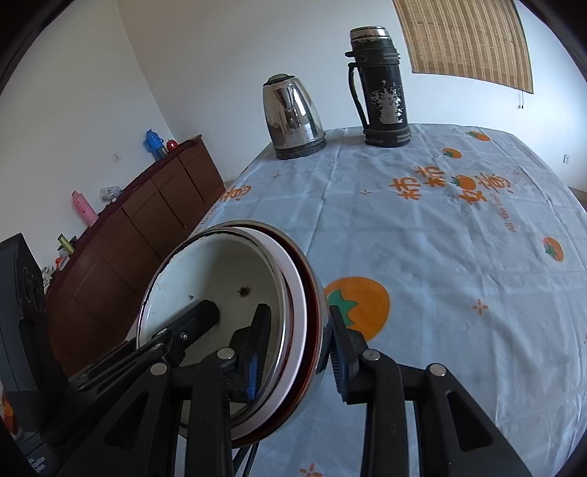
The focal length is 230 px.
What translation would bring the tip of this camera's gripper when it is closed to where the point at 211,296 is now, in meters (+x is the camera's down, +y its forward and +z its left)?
(-0.006, 0.020, 0.060)

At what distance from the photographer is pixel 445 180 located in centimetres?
35.2

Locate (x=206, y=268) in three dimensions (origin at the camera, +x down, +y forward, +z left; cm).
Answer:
(1.1, 14.1, 5.9)

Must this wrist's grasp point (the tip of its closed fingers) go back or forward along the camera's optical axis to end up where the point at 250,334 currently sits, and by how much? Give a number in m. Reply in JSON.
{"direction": "back", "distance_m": 0.038}

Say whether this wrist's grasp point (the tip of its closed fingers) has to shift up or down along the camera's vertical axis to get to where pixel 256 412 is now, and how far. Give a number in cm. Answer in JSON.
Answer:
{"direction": "down", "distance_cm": 2.5}

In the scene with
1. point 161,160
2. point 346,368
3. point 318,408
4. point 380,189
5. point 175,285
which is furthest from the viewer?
point 161,160

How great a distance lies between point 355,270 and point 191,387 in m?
0.246

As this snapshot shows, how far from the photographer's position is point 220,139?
210.0 cm

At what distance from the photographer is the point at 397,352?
0.194 m

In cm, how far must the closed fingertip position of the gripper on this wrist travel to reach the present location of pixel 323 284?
15.5

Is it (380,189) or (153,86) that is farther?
(153,86)

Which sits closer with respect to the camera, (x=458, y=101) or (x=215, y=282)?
(x=215, y=282)

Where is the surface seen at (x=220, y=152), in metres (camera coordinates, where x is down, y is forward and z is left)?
(-1.114, 2.226, 0.839)

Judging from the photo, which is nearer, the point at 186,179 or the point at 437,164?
the point at 437,164

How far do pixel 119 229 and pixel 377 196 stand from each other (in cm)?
187.5

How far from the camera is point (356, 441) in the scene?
144 millimetres

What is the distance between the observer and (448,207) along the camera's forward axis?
30.5 cm

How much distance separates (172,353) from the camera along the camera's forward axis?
9.3 cm

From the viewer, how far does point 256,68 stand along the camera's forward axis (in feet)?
4.676

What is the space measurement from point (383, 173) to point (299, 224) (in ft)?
0.704

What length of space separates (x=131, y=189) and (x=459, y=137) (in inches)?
86.64

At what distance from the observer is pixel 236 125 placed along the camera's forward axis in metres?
1.928

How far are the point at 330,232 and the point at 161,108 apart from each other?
277.6cm

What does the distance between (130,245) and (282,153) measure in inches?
64.14

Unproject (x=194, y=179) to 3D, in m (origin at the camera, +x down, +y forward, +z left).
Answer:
(-0.774, 2.125, 1.066)

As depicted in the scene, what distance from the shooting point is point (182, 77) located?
1.559 metres

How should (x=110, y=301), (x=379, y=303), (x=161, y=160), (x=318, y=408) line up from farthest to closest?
(x=161, y=160) → (x=110, y=301) → (x=379, y=303) → (x=318, y=408)
